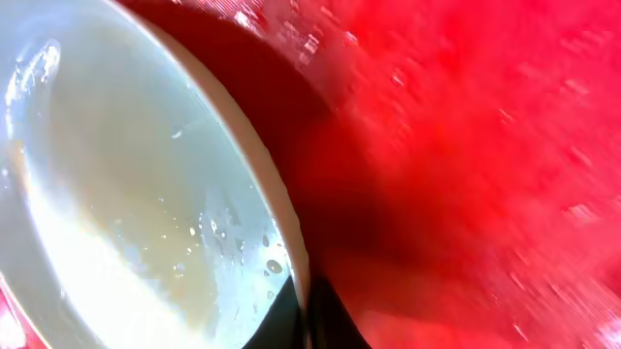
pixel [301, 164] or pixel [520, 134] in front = pixel [520, 134]
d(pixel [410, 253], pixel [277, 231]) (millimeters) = 36
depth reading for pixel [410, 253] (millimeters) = 84
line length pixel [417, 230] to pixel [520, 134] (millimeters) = 32
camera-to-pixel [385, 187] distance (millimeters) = 81
